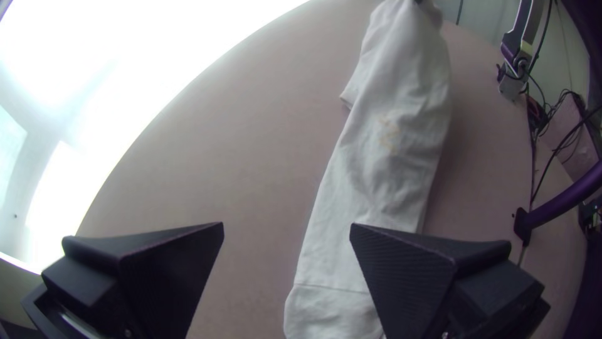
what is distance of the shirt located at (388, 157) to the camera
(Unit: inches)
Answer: about 8.4 inches
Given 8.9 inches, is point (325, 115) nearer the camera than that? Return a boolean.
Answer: false
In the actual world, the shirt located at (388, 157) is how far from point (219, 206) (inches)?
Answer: about 9.1 inches
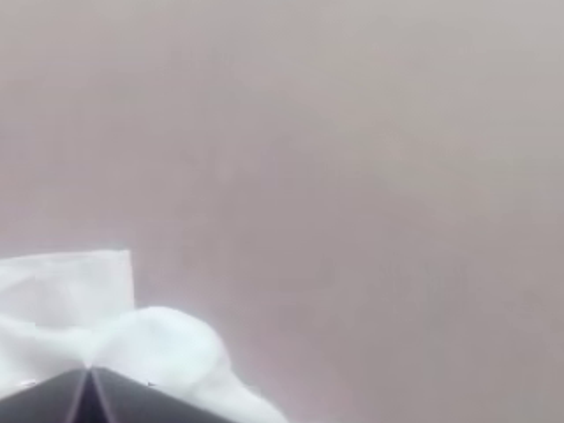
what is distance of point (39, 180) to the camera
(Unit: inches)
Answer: about 6.4 inches
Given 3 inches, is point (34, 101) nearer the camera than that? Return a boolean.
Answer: false
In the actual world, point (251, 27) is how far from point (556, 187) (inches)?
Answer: about 4.3 inches
